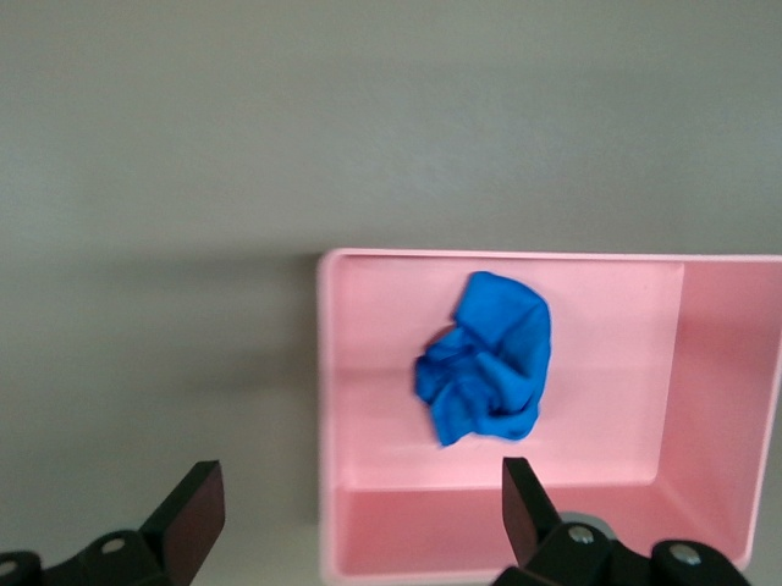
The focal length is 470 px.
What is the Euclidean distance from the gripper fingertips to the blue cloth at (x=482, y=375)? 8.6 inches
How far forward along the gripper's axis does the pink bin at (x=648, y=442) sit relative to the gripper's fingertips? 10.3 inches
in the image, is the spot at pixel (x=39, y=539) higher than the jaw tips no
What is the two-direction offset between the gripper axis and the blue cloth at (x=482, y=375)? 3.2 inches to the right and 1.0 inches down
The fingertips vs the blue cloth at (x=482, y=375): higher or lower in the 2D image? lower
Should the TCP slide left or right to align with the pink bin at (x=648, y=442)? right
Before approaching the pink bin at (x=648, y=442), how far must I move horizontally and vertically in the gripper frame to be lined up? 9.9 inches to the right and 4.3 inches down
